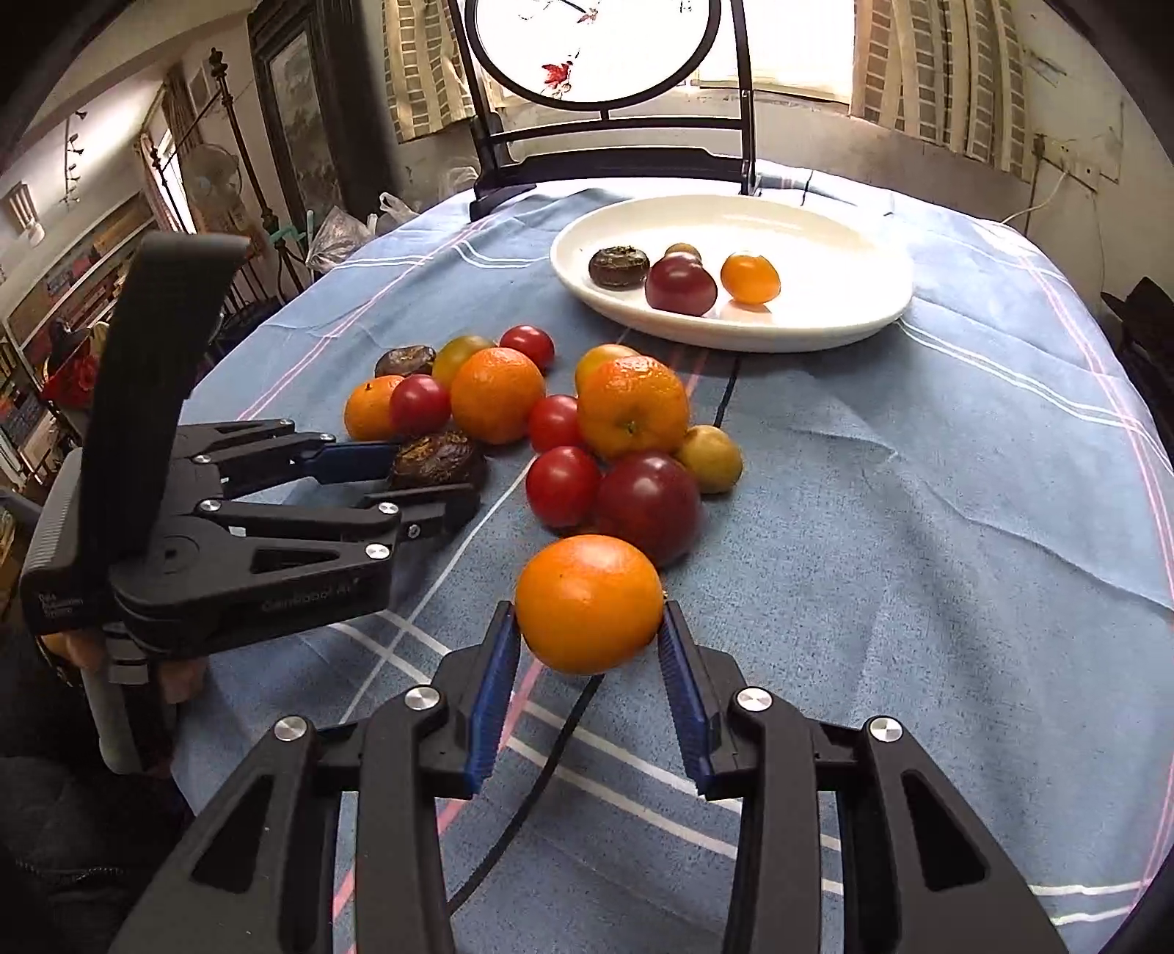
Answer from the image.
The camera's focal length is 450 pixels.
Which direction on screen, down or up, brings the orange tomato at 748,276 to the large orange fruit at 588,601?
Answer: Down
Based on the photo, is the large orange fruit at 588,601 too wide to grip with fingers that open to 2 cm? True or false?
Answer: True
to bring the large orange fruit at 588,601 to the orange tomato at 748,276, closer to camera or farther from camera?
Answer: Farther
